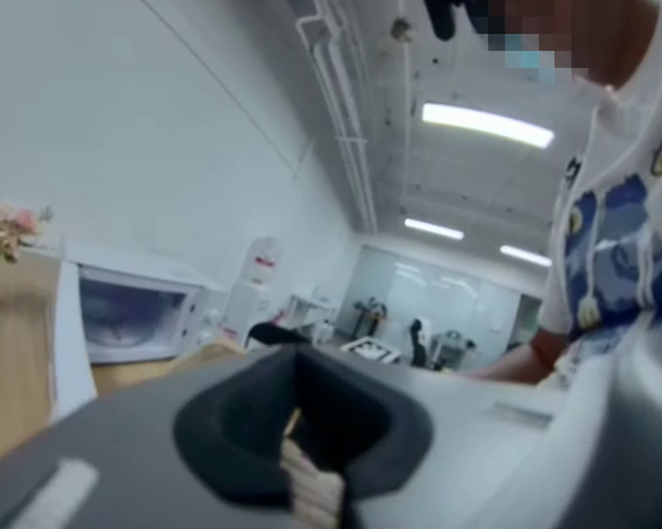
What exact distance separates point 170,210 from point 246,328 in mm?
1137

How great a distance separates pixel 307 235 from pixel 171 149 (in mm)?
2120

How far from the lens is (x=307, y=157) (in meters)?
2.382

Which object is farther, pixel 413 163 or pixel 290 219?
pixel 413 163

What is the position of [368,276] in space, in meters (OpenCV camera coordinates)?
(0.901, 0.293, 5.181)

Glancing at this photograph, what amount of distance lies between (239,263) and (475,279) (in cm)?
496.1

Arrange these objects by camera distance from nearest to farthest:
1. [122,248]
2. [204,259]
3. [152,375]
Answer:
[152,375] → [122,248] → [204,259]

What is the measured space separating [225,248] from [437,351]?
4321 millimetres

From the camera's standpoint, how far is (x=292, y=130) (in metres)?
1.972

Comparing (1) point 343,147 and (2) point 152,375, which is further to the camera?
(1) point 343,147

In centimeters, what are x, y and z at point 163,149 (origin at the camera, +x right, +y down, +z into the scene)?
(-94.5, -65.6, 87.9)

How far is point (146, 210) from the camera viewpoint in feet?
2.973

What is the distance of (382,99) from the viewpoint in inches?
102.55

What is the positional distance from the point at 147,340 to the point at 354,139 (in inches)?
97.98

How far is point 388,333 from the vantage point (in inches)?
184.82

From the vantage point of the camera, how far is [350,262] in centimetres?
515.8

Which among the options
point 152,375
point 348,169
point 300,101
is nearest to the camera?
point 152,375

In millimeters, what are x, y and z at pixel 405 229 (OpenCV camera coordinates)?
(1872, -841, 5276)

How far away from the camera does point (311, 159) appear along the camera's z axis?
8.209 feet

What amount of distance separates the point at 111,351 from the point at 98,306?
0.203m

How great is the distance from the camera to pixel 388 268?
5134 millimetres

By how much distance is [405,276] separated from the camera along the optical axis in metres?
4.984

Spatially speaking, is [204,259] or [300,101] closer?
[204,259]
